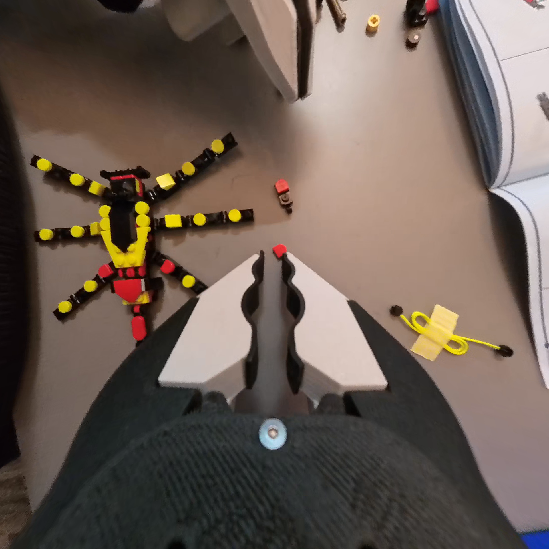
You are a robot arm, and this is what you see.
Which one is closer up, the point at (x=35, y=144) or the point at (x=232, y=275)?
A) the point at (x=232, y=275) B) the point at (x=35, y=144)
A) the point at (x=232, y=275)
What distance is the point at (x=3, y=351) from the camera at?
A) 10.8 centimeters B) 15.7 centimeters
B) 15.7 centimeters
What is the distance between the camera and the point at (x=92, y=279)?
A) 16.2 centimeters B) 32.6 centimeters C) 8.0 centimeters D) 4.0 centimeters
A) 16.2 centimeters
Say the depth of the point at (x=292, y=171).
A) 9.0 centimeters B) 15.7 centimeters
B) 15.7 centimeters
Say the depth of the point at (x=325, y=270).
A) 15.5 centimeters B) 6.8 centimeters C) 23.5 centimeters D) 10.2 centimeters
A) 15.5 centimeters
